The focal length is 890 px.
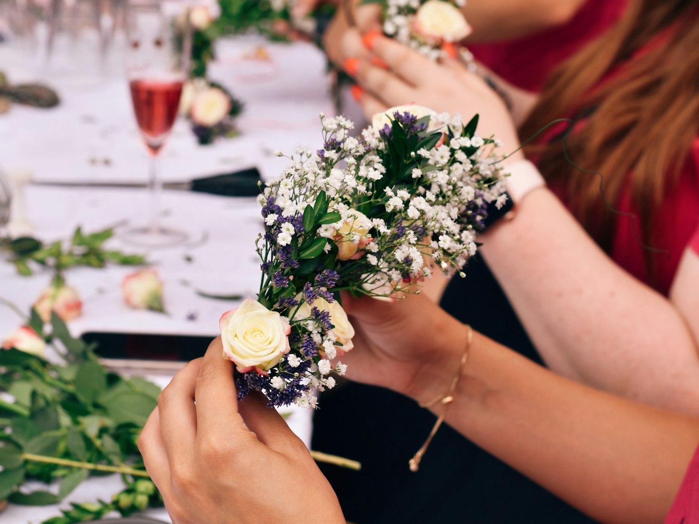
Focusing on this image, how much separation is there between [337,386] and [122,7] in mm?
777

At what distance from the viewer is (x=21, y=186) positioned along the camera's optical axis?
153 cm

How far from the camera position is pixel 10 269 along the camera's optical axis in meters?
1.38

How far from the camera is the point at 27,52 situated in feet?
7.85

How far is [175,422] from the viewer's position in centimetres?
64

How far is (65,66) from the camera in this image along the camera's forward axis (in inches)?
94.1

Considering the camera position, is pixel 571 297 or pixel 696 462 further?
pixel 571 297

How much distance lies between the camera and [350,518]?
52.1 inches

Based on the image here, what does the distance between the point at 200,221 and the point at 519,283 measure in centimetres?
63

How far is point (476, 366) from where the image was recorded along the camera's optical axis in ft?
3.49

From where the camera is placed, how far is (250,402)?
673 millimetres

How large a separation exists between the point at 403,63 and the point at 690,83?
44cm

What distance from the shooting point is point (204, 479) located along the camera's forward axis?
0.62 metres

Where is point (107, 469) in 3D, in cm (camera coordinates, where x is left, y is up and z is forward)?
(25, -21, 90)

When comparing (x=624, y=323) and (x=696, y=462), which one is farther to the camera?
(x=624, y=323)

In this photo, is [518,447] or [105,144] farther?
[105,144]

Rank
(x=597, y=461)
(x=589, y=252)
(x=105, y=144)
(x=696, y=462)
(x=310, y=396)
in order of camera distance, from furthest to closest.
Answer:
(x=105, y=144), (x=589, y=252), (x=597, y=461), (x=696, y=462), (x=310, y=396)

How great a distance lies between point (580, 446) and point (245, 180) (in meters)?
0.78

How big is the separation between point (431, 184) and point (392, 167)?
1.5 inches

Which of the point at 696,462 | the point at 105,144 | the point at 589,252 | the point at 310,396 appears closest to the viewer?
the point at 310,396

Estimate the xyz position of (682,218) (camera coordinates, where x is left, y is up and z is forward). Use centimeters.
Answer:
(-49, 6, 135)

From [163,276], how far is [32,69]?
1200mm

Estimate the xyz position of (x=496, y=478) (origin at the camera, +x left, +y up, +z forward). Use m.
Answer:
(-0.21, -0.31, 1.30)
